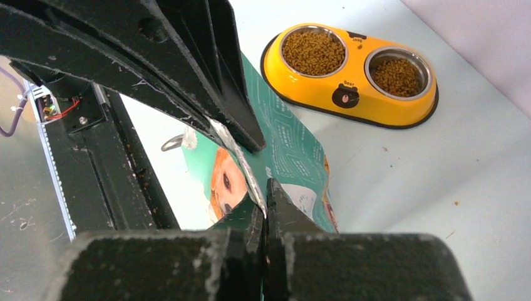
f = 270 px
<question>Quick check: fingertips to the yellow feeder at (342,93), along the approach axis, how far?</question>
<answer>33.0 cm forward.</answer>
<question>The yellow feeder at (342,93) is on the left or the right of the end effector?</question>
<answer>Right, that's it.</answer>
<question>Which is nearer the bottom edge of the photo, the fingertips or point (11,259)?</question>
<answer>Point (11,259) is closer to the bottom edge than the fingertips.</answer>
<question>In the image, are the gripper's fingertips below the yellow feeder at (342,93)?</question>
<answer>Yes.</answer>
